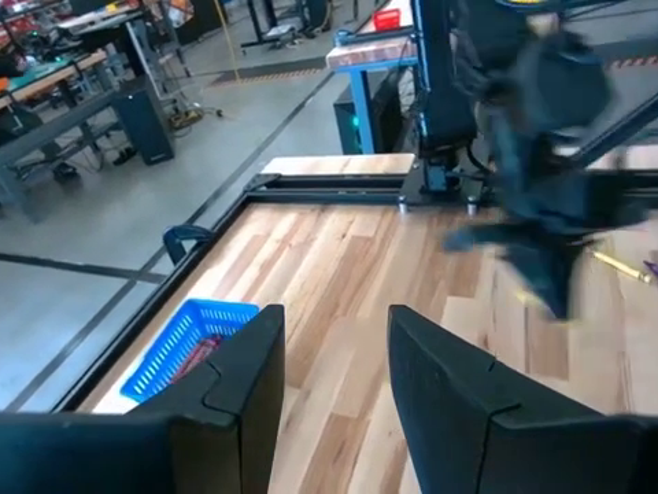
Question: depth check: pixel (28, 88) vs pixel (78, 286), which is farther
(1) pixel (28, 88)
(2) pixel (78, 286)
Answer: 1

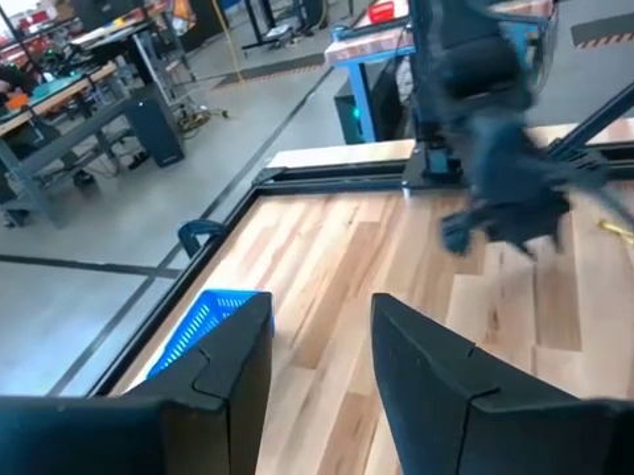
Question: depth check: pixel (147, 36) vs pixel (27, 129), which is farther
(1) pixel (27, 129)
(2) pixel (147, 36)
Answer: 2

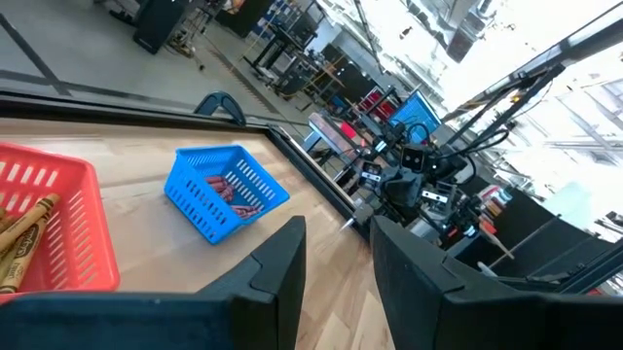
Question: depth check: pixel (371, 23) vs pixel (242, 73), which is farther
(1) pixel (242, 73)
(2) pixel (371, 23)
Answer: 1

